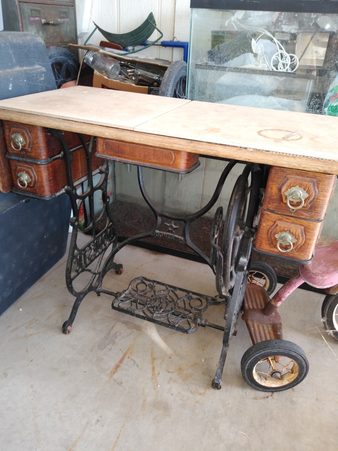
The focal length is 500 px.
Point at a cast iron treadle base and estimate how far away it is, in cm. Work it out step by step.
Position in the image: (164, 304)
Edge pixels: (116, 297), (223, 303)
Size in the image = sqrt((223 - 116)^2 + (303 - 297)^2) = 107 px
Physical size: about 38.3 cm
Depth = focal length * physical size / size in the image = 500 * 38.3 / 107 = 179.0 cm
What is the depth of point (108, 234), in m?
1.950
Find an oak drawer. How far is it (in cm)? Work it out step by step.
Position in the image: (147, 155)
Edge pixels: (97, 147), (199, 164)
Size in the image = sqrt((199 - 97)^2 + (164 - 147)^2) = 103 px
Physical size: about 28.6 cm
Depth = focal length * physical size / size in the image = 500 * 28.6 / 103 = 138.8 cm
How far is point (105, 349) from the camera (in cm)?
170.0
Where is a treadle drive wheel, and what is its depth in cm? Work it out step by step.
Position in the image: (234, 230)
Edge pixels: (226, 289), (242, 173)
Size in the image = sqrt((242 - 226)^2 + (289 - 173)^2) = 117 px
Physical size: about 33.7 cm
Depth = focal length * physical size / size in the image = 500 * 33.7 / 117 = 144.0 cm
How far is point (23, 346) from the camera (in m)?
1.687
